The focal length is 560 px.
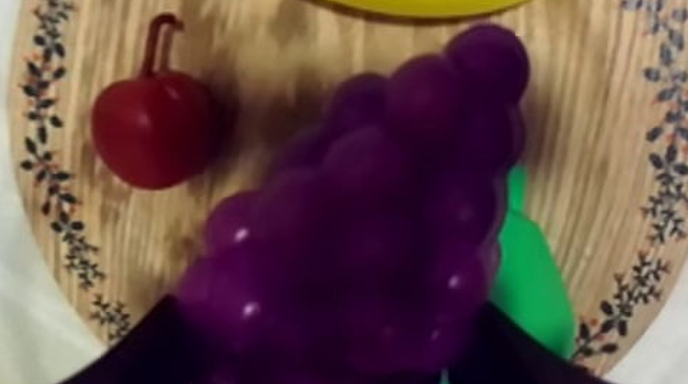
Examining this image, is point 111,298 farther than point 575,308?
Yes

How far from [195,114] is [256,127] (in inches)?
1.41

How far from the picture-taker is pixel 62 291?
0.266 meters

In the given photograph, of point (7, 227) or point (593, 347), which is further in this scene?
point (7, 227)

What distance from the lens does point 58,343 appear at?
0.959 ft

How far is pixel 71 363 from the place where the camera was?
29.4cm

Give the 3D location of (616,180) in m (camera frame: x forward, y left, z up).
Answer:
(0.214, -0.115, 0.004)

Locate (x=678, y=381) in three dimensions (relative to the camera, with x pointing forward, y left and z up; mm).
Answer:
(237, -173, -98)

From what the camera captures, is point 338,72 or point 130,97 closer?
point 130,97

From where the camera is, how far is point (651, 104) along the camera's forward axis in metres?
0.202

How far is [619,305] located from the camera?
22.3 cm

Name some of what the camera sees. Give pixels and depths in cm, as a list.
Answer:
- round wooden board [255, 40]: 22.9 cm
- small red fruit [157, 128]: 20.0 cm

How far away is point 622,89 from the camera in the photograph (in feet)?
0.671

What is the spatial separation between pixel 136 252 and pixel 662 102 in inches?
9.82

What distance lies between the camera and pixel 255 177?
0.797ft

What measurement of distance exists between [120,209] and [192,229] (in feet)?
0.124

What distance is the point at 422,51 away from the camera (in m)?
0.221

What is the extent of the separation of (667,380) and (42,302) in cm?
34.6
